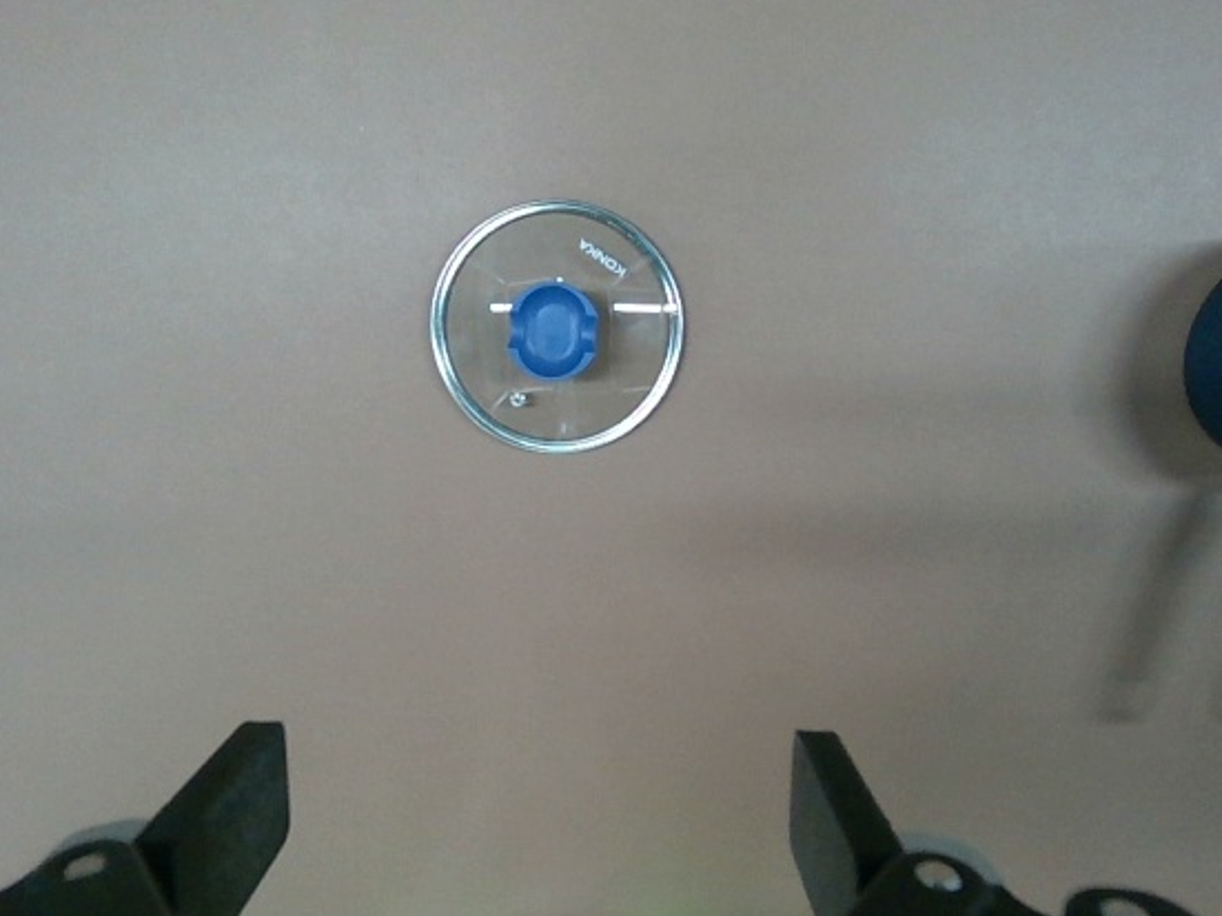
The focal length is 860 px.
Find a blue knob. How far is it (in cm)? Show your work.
Pixel: (551, 318)
Opposite edges: (553, 282), (553, 378)
Size in the image = 378 - 282 = 96 px
Real size ≈ 5.8 cm
Distance from the camera = focal length · real size / size in the image = 860 · 5.8 / 96 = 52.0 cm
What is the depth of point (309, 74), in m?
0.568
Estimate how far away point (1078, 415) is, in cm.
59.4
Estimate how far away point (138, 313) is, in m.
0.598
